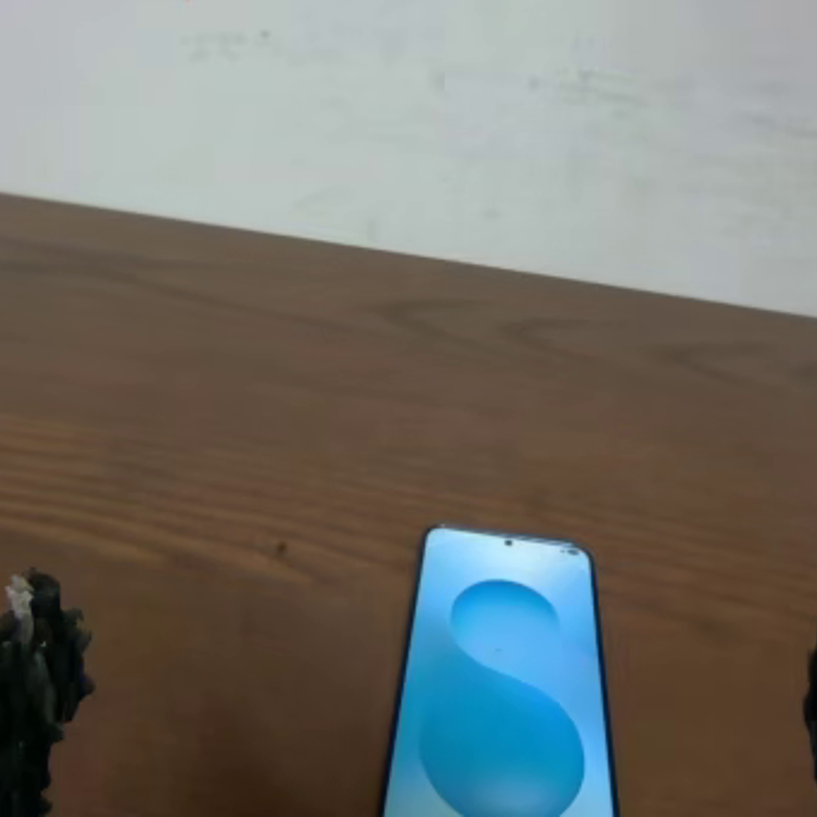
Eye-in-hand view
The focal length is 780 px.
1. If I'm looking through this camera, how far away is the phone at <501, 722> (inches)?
It's about 10.5 inches away.
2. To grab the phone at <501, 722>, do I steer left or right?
Right, no doubt.
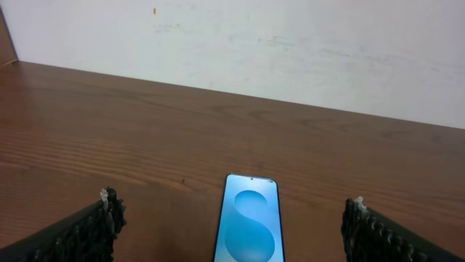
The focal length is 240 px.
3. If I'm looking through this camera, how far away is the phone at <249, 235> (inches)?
It's about 10.4 inches away.
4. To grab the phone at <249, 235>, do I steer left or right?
Right, no doubt.
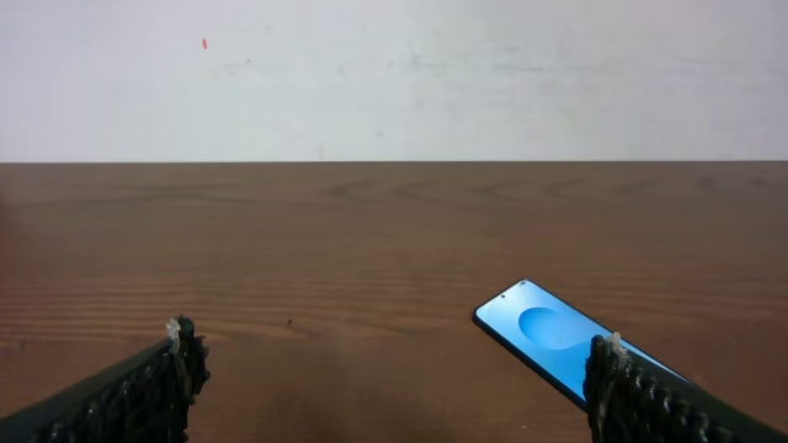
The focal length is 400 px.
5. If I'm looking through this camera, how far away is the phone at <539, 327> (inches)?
It's about 12.4 inches away.
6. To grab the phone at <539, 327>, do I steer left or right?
Right, no doubt.
